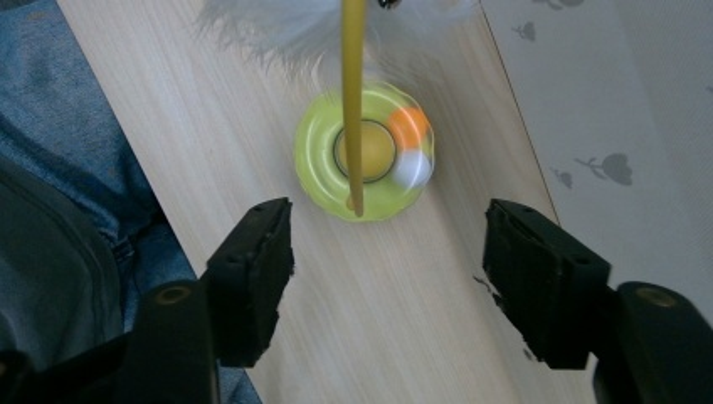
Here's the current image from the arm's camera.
How far back from the lens is point (110, 307)?
~288 mm
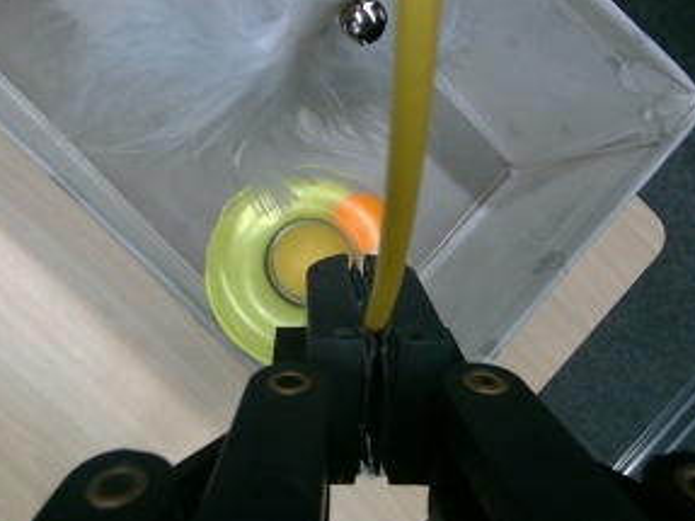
How far back from the lens is point (693, 132)?
~1245 mm
